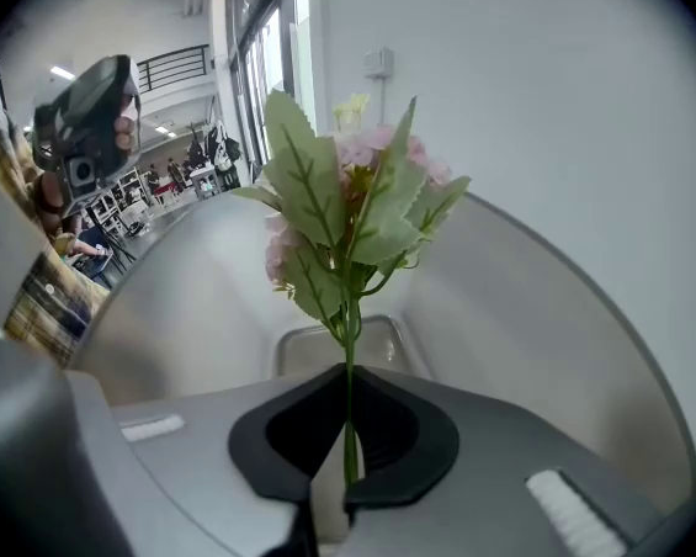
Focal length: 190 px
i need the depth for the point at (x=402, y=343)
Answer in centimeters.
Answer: approx. 29.3 centimeters
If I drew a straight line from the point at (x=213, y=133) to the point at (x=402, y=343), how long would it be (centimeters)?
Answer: approx. 473.0 centimeters
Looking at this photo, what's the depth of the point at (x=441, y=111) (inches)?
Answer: approx. 13.2 inches
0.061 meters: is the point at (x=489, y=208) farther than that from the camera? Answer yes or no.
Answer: yes
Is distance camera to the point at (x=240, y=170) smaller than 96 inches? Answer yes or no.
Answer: no
